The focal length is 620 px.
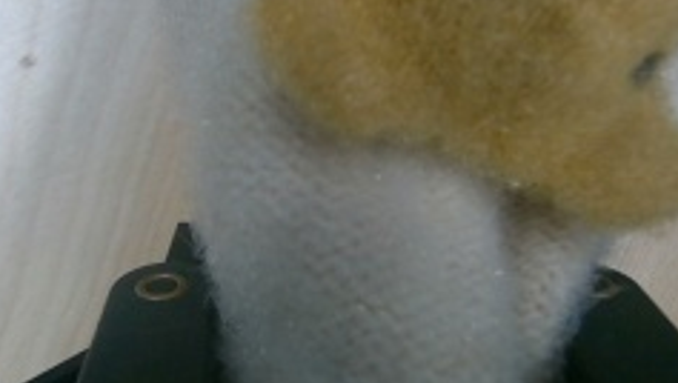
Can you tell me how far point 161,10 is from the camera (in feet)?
0.625

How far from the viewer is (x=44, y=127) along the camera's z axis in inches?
7.13

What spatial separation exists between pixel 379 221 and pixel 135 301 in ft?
0.112

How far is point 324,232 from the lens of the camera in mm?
66

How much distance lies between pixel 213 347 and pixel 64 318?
0.416 feet

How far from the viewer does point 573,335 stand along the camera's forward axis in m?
0.073

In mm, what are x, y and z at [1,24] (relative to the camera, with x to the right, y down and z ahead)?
(-103, -51, 182)

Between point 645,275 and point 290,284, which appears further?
point 645,275

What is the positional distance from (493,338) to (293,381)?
0.85 inches

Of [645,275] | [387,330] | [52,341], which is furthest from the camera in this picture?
[645,275]

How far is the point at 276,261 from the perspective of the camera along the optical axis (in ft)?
0.222

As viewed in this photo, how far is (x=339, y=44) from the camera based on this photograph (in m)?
0.064

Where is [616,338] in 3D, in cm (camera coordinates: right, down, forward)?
(3.2, 1.7, 7.3)

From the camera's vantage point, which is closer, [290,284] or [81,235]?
[290,284]

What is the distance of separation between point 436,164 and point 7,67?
0.163m

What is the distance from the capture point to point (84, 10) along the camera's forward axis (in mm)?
187

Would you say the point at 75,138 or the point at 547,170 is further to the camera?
the point at 75,138

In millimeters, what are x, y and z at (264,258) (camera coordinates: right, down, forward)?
(-8, 7, 68)

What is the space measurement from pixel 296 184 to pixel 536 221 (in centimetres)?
2.7

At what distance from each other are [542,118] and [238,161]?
33mm

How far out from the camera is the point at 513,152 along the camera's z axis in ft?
0.219

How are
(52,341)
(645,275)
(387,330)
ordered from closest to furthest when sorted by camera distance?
(387,330) → (52,341) → (645,275)

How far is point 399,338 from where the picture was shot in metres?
0.064
